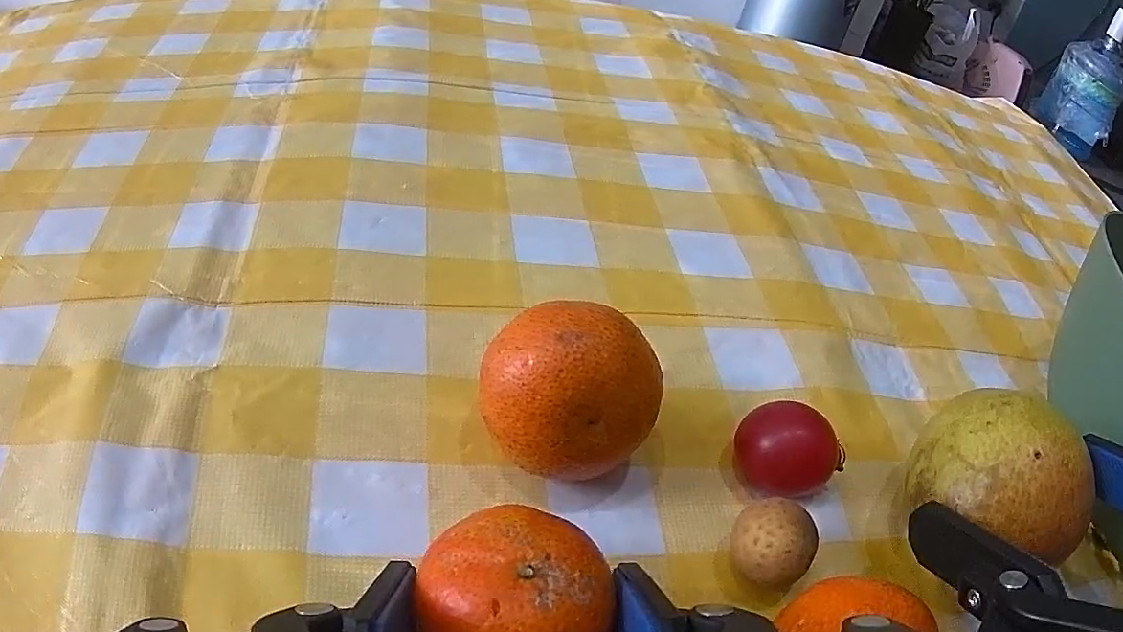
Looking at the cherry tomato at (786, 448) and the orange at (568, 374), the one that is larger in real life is the orange.
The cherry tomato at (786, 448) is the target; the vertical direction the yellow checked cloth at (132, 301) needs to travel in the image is down.
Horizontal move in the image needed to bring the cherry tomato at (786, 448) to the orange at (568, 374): left.
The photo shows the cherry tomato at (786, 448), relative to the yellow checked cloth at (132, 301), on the right.
